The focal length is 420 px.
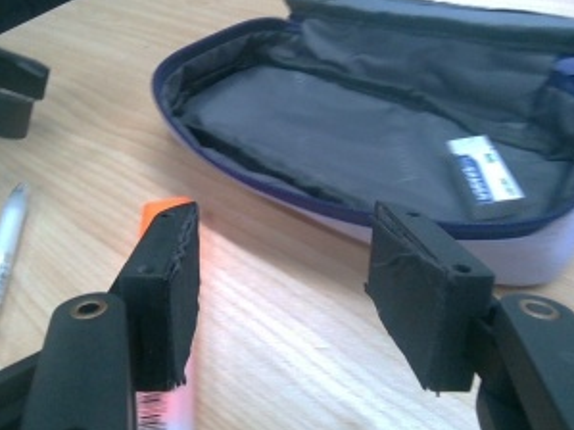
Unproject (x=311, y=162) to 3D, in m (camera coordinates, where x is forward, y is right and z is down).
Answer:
(0.217, 0.012, -0.027)

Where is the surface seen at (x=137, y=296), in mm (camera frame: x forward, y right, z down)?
(68, -25, 14)

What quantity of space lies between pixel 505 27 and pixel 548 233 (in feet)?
0.399

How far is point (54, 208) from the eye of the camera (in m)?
0.222

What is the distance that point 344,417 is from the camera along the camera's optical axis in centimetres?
14.3

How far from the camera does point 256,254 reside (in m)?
0.191

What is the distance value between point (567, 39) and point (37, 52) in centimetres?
39.6

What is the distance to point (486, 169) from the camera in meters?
0.190

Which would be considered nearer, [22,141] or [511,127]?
[511,127]

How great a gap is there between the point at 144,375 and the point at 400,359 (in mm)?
109

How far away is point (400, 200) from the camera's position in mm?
195

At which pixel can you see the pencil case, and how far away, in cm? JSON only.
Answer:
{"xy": [381, 123], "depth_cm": 23.4}

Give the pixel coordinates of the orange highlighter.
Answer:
(150, 215)

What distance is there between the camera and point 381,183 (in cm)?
20.3

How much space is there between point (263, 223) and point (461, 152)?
0.319 feet

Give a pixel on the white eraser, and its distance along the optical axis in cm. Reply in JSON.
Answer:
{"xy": [486, 175], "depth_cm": 18.8}

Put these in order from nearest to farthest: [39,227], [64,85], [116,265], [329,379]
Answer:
[329,379], [116,265], [39,227], [64,85]

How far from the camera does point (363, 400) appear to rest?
14.7 centimetres

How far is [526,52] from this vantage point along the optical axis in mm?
212

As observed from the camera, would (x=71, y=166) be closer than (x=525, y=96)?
No
